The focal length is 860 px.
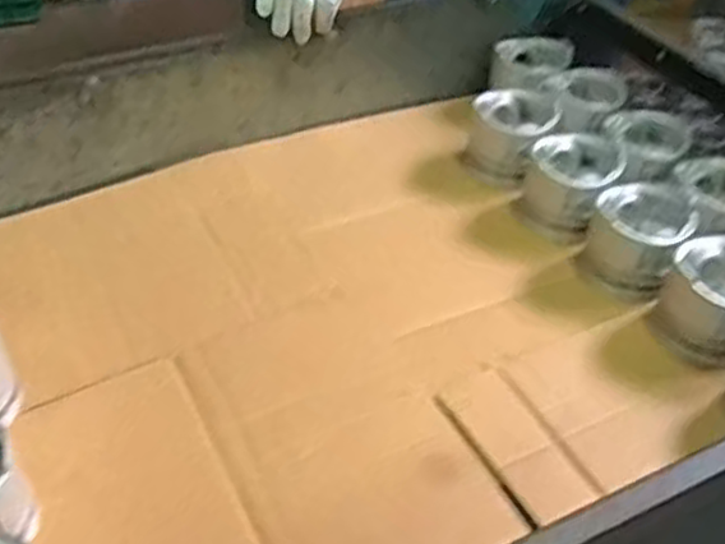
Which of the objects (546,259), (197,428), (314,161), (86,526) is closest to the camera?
(86,526)

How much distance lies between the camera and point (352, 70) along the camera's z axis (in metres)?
1.123

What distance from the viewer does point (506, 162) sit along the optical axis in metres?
1.034

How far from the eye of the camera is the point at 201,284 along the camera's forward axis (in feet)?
2.969

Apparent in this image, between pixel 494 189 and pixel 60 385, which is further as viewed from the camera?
pixel 494 189

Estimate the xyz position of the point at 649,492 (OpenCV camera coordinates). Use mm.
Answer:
(182, 140, 541)

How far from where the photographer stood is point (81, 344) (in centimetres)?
85.1

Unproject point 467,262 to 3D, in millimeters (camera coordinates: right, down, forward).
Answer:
(117, -11, 952)

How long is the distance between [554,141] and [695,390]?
342 mm

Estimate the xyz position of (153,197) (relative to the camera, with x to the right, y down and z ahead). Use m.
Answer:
(-0.247, -0.088, 1.019)

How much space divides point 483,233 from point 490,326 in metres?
0.160

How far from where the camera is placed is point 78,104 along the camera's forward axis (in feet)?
3.215

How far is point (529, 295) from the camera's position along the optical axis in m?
0.913

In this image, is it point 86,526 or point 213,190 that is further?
point 213,190

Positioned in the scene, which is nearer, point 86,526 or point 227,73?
point 86,526

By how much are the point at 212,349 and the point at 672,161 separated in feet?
1.843

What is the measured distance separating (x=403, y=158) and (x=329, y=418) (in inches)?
17.22

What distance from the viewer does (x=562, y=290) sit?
0.919 m

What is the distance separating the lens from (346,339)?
33.34 inches

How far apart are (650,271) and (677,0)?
159.7 centimetres

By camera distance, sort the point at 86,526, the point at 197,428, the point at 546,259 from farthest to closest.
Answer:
1. the point at 546,259
2. the point at 197,428
3. the point at 86,526

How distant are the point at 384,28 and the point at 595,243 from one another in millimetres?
413

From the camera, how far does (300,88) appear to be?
1103 millimetres
